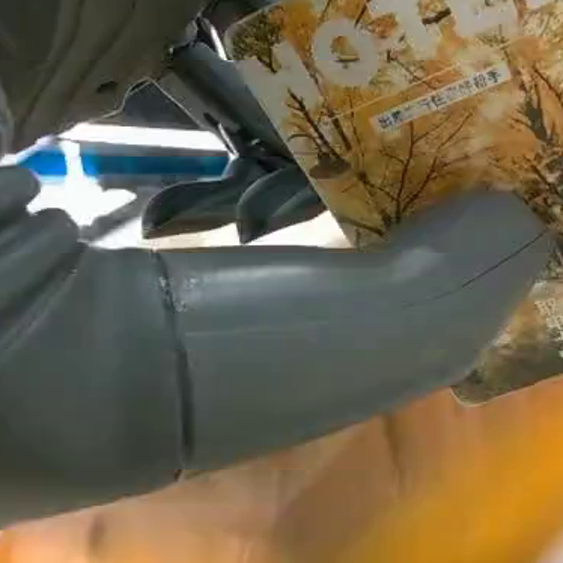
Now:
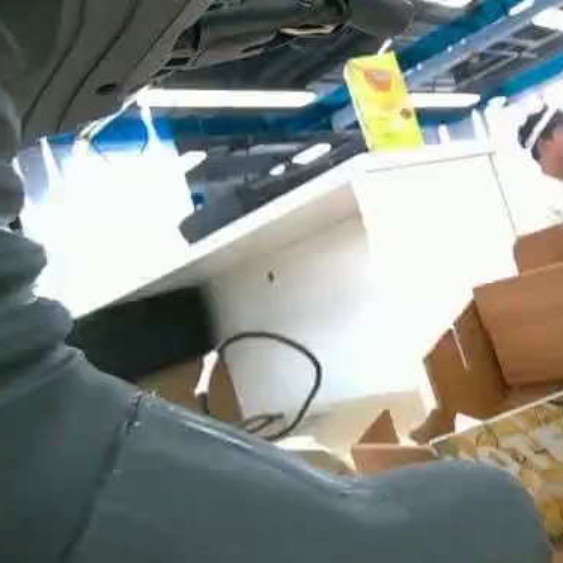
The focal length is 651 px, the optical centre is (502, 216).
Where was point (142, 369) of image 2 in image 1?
out of view
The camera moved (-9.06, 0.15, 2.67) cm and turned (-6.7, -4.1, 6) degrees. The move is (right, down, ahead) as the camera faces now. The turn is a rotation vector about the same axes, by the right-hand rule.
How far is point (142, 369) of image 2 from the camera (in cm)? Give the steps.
In image 1: out of view, so can't triangulate
Depth by eye: about 90.2 cm
